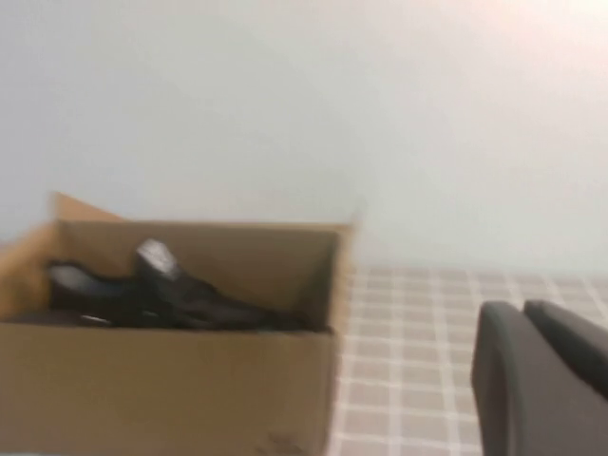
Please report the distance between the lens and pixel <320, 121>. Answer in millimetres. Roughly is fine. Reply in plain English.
It's roughly 724 mm from the lens.
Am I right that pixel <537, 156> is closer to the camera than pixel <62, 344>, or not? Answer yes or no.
no
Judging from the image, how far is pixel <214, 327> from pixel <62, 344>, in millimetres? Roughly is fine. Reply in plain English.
It comes to 152 mm.
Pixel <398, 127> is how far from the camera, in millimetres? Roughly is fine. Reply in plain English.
Around 707 mm.
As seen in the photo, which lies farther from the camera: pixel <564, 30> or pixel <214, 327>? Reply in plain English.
I think pixel <564, 30>.
